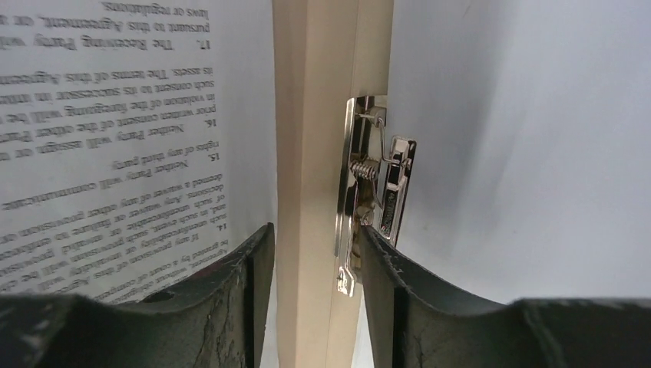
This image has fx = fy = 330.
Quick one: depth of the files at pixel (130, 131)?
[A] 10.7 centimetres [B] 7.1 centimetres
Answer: [A] 10.7 centimetres
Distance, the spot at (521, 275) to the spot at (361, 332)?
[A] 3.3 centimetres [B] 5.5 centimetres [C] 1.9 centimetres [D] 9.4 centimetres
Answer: [D] 9.4 centimetres
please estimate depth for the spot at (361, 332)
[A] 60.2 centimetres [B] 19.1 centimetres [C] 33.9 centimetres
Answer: [B] 19.1 centimetres
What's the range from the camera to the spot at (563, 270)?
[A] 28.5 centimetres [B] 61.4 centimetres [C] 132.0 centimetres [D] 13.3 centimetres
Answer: [D] 13.3 centimetres
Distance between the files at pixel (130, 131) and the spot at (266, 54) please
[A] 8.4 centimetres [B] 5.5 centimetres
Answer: [B] 5.5 centimetres
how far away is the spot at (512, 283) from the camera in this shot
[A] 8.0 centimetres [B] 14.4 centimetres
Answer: [B] 14.4 centimetres
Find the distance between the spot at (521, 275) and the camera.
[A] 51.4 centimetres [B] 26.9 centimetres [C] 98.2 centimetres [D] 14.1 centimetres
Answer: [D] 14.1 centimetres
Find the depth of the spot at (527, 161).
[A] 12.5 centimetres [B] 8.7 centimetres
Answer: [A] 12.5 centimetres
